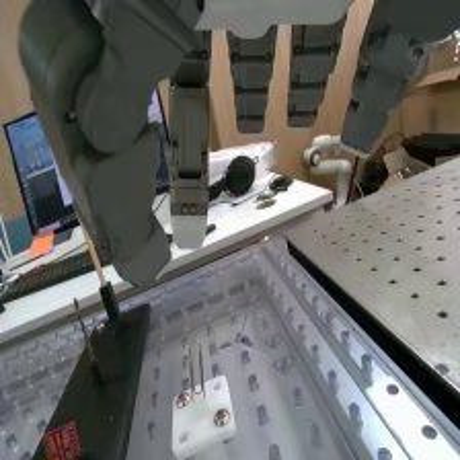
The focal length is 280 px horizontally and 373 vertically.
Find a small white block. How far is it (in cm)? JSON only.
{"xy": [196, 430], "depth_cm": 17.3}
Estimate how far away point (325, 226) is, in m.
0.39
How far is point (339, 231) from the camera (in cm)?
36.3
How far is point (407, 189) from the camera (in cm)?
40.1
